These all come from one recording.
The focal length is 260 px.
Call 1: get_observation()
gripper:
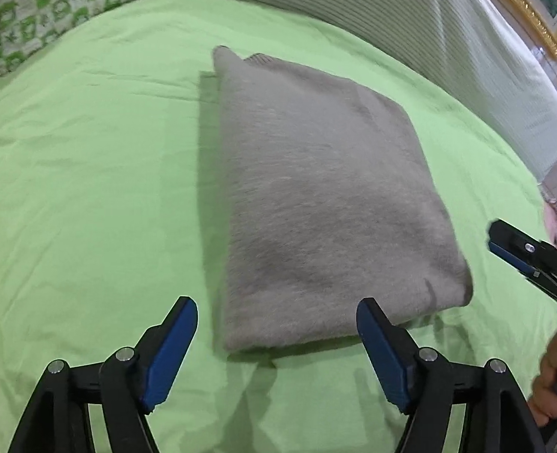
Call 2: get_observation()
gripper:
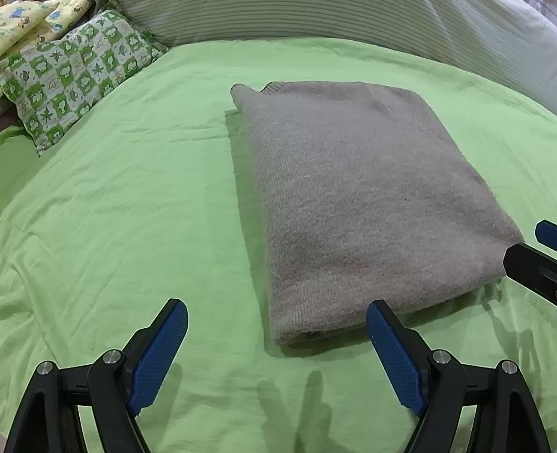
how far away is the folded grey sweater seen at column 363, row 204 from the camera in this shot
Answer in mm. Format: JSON {"estimate_mm": 170}
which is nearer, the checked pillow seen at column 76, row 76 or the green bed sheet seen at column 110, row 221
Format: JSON {"estimate": "green bed sheet"}
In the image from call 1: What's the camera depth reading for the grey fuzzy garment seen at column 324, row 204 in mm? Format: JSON {"estimate_mm": 166}
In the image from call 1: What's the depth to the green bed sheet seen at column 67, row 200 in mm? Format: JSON {"estimate_mm": 159}
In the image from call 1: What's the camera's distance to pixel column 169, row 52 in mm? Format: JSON {"estimate_mm": 276}
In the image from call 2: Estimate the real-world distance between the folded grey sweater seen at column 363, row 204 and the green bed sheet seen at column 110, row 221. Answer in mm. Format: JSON {"estimate_mm": 233}
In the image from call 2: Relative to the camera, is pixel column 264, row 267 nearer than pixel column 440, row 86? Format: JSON {"estimate": true}
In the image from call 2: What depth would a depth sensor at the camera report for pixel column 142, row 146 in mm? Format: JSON {"estimate_mm": 298}
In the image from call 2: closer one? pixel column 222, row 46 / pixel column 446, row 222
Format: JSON {"estimate": "pixel column 446, row 222"}
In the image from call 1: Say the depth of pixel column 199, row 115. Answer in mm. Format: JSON {"estimate_mm": 242}
